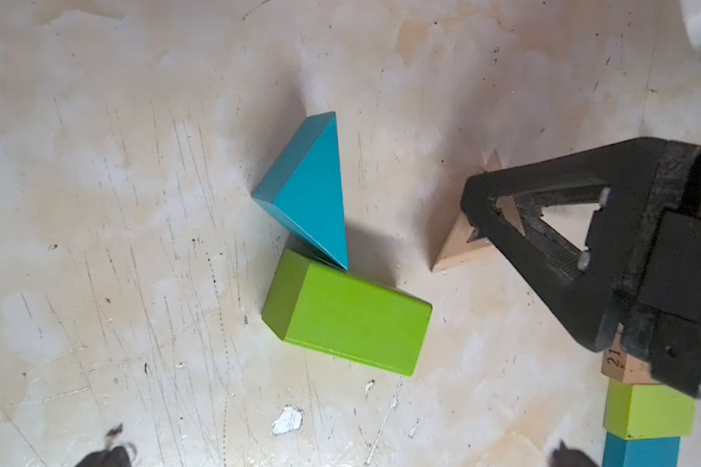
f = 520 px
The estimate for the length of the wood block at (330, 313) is 6.5 cm.
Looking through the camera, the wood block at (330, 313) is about 19.5 cm away.
